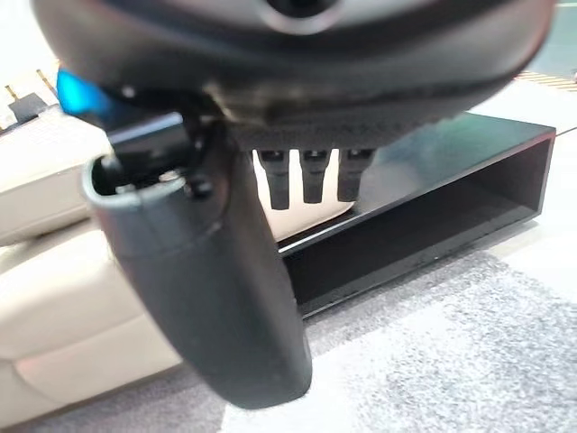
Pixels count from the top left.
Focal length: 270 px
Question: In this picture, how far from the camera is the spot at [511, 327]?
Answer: 17.3in

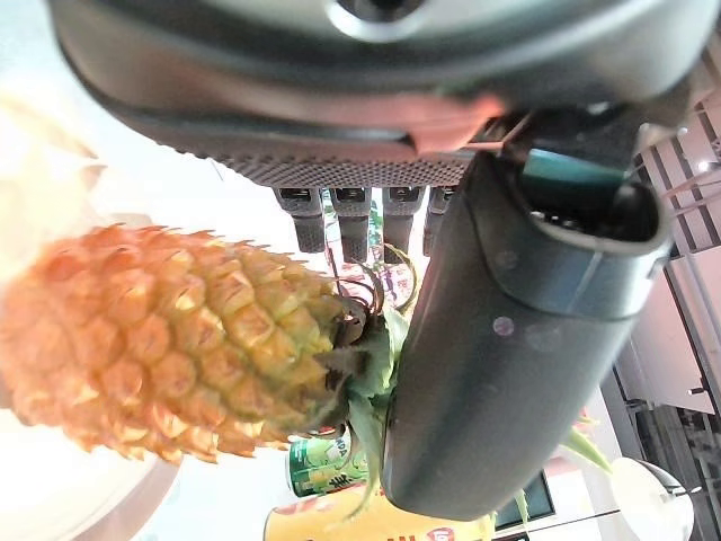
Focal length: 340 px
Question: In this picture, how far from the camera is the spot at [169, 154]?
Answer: 12.7in

